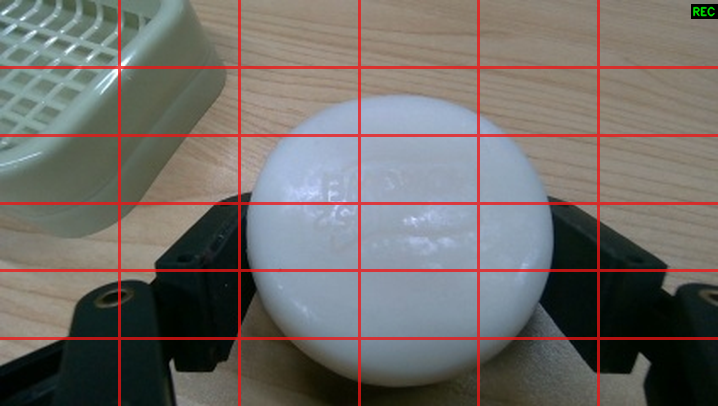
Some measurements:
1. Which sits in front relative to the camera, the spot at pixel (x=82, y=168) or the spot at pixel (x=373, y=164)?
The spot at pixel (x=373, y=164), it seems.
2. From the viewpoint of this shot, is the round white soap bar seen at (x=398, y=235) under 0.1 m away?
Yes.
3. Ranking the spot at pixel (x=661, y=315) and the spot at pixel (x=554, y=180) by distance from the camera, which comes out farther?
The farther one is the spot at pixel (x=554, y=180).
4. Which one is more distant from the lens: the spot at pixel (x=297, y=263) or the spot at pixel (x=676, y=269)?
Probably the spot at pixel (x=676, y=269).
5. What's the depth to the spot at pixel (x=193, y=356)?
0.067 m from the camera.
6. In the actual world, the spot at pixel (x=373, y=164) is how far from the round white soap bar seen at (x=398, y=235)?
0.015 m
